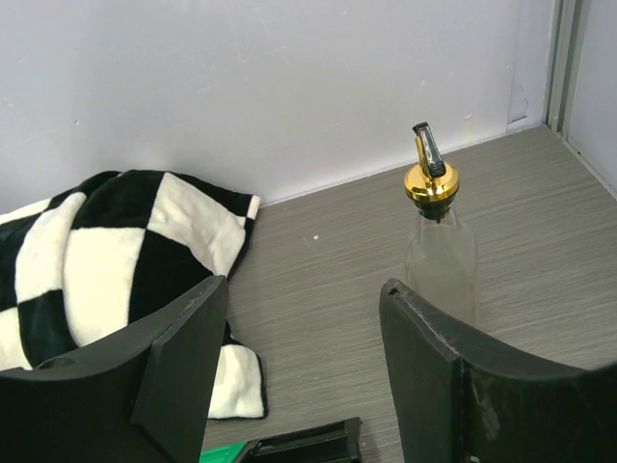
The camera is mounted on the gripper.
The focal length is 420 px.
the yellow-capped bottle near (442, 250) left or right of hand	right
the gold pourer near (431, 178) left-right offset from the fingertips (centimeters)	right 8.1
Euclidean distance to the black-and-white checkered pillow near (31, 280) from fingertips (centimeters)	44.1
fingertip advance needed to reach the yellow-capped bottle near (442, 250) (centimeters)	10.3
